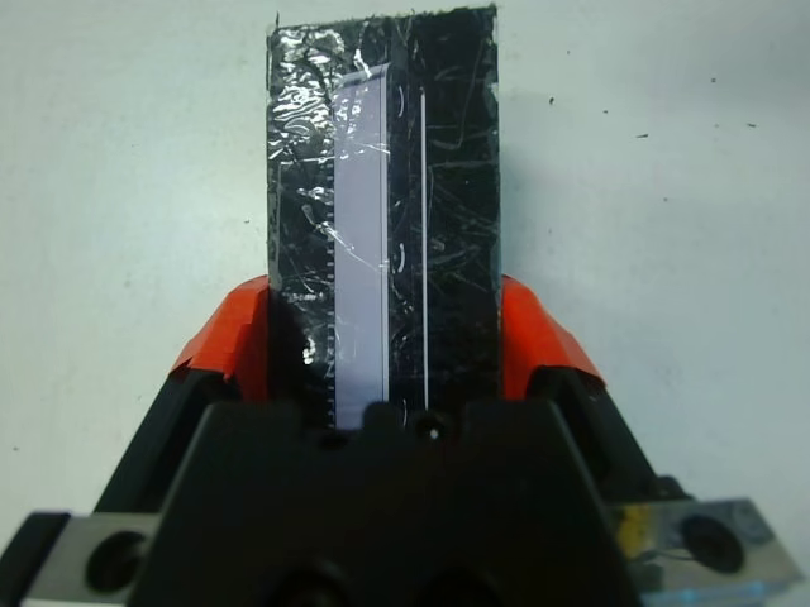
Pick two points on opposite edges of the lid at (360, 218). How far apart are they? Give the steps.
Real span ≈ 6.3 cm
Opposite edges: (268, 220), (497, 216)
Span in pixels = sqrt((497 - 268)^2 + (220 - 216)^2) = 229 px
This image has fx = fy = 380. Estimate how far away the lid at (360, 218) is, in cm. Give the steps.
Distance from the camera = focal length * real span / span in pixels = 380 * 6.3 / 229 = 10.5 cm
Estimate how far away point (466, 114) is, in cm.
10.1
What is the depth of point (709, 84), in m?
0.152
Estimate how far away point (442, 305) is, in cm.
10.1
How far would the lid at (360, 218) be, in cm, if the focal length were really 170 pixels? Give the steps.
Distance from the camera = focal length * real span / span in pixels = 170 * 6.3 / 229 = 4.7 cm
